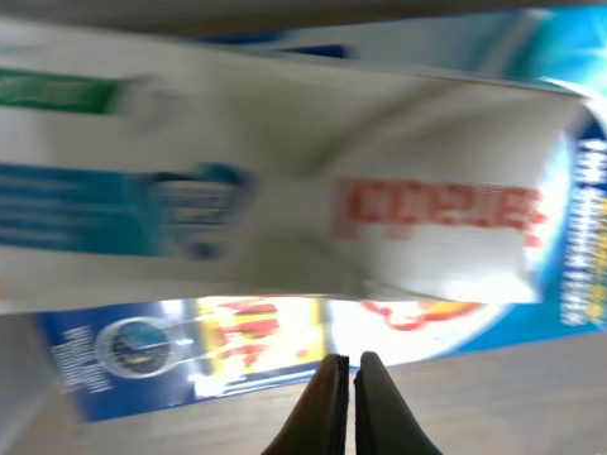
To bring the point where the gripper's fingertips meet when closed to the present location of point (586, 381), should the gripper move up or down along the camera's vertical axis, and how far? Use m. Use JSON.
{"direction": "down", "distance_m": 0.040}

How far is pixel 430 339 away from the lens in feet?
0.41

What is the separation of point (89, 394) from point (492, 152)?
122mm

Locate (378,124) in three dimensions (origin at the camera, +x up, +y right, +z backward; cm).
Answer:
(1.8, 1.4, -7.3)

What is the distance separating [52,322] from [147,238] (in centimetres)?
5.9

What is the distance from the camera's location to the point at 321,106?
6.9cm

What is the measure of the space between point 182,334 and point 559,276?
11.3cm

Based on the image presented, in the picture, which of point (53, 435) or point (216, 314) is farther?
point (53, 435)

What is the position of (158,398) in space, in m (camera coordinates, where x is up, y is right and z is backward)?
(-0.050, -0.042, -0.124)

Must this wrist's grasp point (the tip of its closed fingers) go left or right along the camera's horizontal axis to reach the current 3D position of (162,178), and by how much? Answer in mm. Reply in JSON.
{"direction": "left", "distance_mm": 31}

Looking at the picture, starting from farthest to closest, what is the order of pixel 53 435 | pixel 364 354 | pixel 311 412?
pixel 53 435, pixel 364 354, pixel 311 412

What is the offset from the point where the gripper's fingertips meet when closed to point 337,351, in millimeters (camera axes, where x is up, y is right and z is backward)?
(-4, 2, -29)

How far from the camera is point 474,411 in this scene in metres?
0.18

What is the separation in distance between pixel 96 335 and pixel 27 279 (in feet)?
0.13

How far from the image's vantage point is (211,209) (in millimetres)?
71

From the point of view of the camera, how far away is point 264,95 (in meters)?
0.07

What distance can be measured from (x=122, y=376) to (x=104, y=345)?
0.01 m

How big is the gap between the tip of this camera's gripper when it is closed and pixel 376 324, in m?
0.03

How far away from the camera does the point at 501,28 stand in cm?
9.2

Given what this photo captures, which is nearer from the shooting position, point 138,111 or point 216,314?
point 138,111

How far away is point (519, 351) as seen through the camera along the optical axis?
6.77 inches

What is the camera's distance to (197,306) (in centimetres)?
11.4

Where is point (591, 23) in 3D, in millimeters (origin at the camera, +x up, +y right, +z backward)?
(50, 70, -93)

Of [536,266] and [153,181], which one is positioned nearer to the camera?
[153,181]

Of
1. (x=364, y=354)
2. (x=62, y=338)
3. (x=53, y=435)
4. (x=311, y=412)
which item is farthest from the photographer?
(x=53, y=435)

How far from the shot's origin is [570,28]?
0.305ft

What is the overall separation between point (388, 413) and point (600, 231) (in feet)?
0.31
